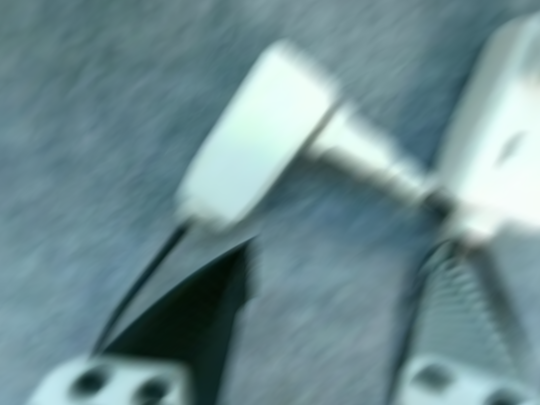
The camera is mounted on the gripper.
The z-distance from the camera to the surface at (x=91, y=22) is 128 mm.
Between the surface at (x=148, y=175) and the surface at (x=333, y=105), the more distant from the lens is the surface at (x=148, y=175).
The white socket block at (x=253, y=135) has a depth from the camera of 98 mm.
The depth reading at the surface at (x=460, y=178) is 107 mm.
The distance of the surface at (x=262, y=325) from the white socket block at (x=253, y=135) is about 82 mm.
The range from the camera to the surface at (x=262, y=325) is 148 mm.
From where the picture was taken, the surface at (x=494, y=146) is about 97 mm away.
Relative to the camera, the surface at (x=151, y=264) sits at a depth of 146 mm.
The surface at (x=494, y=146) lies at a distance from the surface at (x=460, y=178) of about 13 mm.
